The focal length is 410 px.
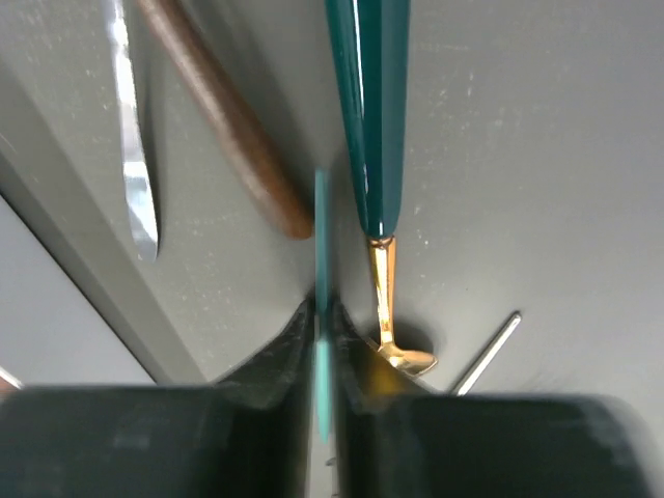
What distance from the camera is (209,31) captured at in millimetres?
85

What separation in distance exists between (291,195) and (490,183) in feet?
0.18

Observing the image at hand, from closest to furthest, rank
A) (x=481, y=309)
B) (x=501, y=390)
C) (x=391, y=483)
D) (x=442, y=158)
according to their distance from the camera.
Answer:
(x=391, y=483) < (x=442, y=158) < (x=481, y=309) < (x=501, y=390)

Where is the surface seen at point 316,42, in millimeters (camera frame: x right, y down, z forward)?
(-3, -45, 86)

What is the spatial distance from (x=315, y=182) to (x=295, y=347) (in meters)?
0.04

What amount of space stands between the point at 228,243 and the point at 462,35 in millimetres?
85

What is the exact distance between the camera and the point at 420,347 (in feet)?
0.55

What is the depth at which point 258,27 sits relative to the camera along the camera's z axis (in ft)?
0.28

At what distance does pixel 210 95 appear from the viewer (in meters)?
0.09

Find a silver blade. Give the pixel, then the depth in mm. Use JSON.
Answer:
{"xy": [135, 176], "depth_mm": 110}

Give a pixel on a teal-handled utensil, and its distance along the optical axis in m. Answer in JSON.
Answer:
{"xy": [368, 104], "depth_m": 0.081}

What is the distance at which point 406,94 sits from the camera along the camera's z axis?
3.71 inches

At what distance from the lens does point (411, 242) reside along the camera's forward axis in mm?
126

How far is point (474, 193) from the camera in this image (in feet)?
0.37

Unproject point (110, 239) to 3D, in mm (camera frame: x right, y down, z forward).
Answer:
(-70, -4, 127)

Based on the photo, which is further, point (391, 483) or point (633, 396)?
point (633, 396)

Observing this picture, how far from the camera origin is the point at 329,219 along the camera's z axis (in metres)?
0.12

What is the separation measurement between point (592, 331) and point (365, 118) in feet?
0.44

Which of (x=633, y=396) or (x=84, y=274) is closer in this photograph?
(x=84, y=274)

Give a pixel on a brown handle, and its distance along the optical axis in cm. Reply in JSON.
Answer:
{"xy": [224, 114], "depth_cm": 9.3}
